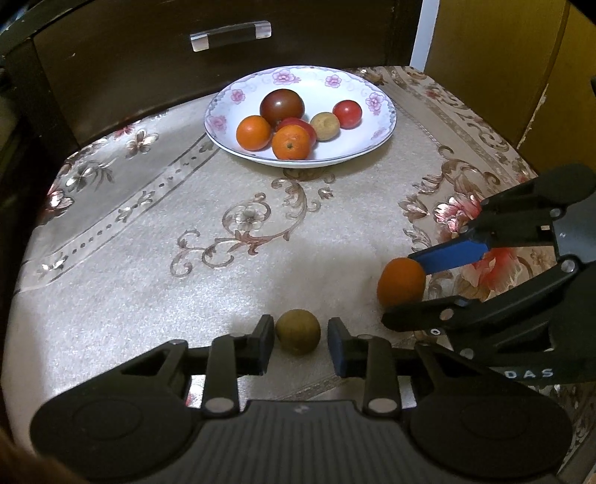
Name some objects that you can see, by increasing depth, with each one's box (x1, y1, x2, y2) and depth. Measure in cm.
tan round fruit: [275, 309, 321, 356]; 13.8 cm
dark red tomato: [260, 89, 305, 128]; 21.9 cm
tan round fruit: [310, 112, 340, 141]; 22.3 cm
dark red tomato: [332, 100, 362, 129]; 23.3 cm
white floral plate: [205, 66, 396, 168]; 27.7 cm

